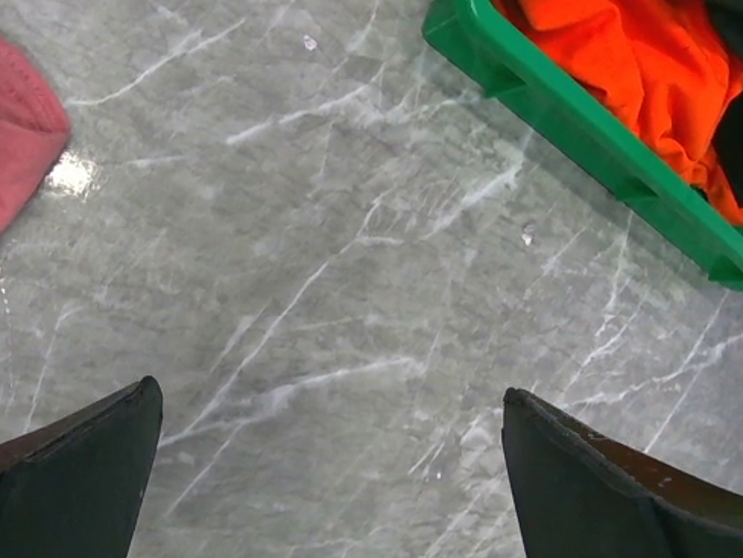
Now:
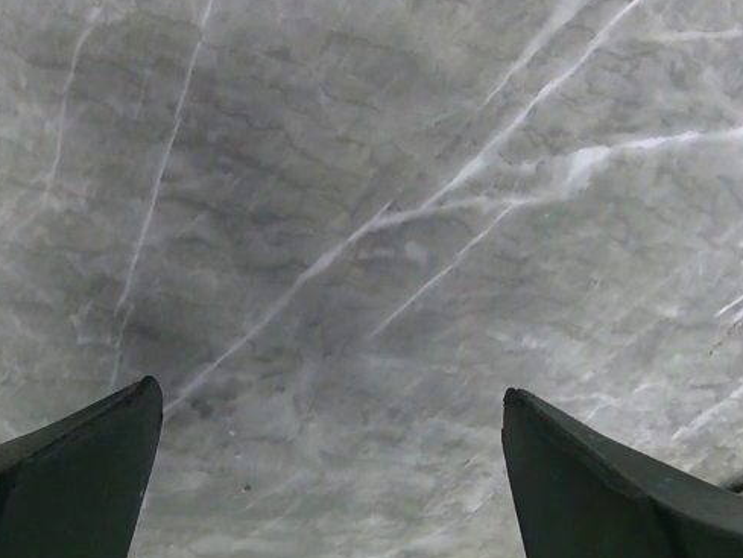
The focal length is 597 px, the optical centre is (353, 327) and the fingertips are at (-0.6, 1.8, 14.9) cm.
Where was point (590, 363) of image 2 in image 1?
[328, 516]
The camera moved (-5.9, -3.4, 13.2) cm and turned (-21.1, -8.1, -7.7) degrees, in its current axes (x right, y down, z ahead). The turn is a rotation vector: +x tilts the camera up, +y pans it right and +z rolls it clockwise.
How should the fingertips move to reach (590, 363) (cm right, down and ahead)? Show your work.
Same point in image 1: (328, 516)
Lens distortion: small
With the camera's turn undone = (328, 516) rotated by (21.1, 8.1, 7.7) degrees = (403, 291)
Shift in x = 403 - 590 = -187 px
Pixels from centre = 403 - 353 = 50 px
Depth = (focal length * move right - pixels from centre * move ahead) / shift = (597 * (-5.9) - 50 * 13.2) / (-187) = (-3522.3 - 660) / (-187) = -4182.3 / (-187) = 22.4 cm
Right of the camera = (x - centre x) * depth / focal length = (590 - 353) * 22.4 / 597 = 8.9 cm
Down from the camera = (y - centre y) * depth / focal length = (363 - 327) * 22.4 / 597 = 1.4 cm
From the fingertips = (right, down, depth) - fingertips = (8.9, 1.4, 22.4) - (-0.6, 1.8, 14.9) = (9.5, -0.4, 7.5) cm
Is that point where the fingertips would close? no
